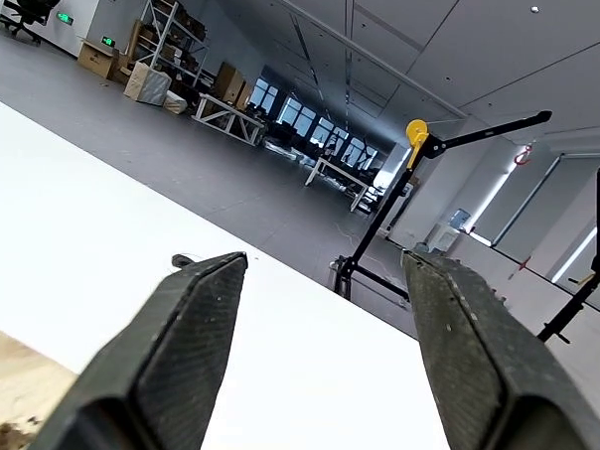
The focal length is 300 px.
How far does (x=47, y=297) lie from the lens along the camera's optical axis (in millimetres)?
219

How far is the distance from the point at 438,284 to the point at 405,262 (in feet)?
0.083

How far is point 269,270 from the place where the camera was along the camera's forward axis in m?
0.429

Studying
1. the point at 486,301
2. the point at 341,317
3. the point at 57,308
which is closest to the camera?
the point at 486,301

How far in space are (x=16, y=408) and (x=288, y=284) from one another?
308 millimetres

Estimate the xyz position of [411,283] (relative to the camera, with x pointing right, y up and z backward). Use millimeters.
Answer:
(34, -18, -89)

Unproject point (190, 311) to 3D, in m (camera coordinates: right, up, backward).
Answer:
(-0.024, -0.019, -0.066)

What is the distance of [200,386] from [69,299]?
0.709 ft

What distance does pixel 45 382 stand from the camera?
0.473 ft

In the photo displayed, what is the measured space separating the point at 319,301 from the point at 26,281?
30.3 centimetres

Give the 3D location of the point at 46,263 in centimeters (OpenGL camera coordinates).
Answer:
(-20.1, -3.1, -24.8)

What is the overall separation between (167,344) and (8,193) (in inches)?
14.14

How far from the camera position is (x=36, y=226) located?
11.10 inches

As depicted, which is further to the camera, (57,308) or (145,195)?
(145,195)

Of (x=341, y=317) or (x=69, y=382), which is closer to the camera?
(x=69, y=382)

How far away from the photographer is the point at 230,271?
89 mm

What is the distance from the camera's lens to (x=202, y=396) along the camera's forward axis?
0.070 m

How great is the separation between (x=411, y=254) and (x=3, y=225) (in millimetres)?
331

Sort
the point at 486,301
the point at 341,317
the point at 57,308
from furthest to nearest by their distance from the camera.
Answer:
the point at 341,317, the point at 57,308, the point at 486,301

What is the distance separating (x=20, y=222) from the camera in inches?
10.93

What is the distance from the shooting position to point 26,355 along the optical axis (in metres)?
0.152

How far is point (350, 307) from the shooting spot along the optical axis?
1.465 feet

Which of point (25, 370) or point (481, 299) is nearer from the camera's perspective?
point (481, 299)
